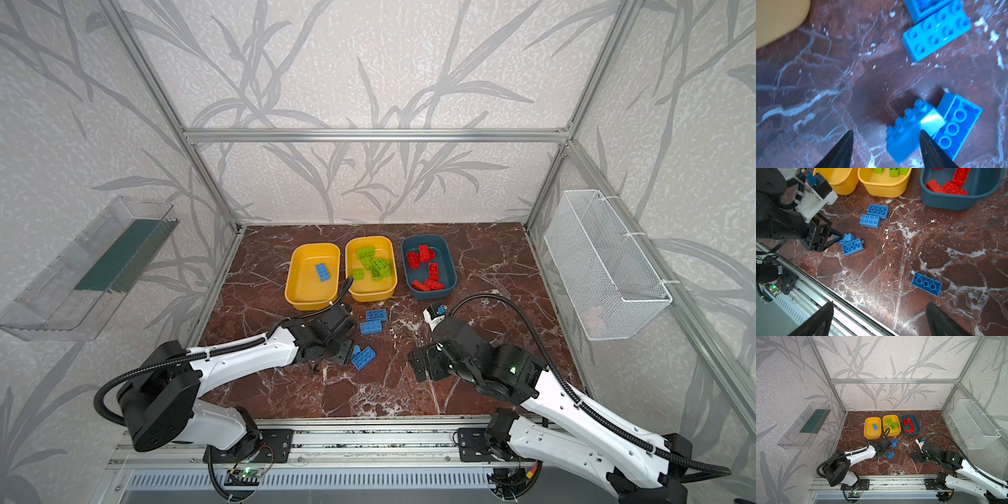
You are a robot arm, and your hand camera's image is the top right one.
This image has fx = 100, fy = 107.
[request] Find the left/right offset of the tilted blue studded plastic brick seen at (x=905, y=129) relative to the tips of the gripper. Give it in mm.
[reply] 21 mm right.
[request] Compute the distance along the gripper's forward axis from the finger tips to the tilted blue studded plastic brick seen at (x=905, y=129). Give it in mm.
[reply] Approximately 8 mm.
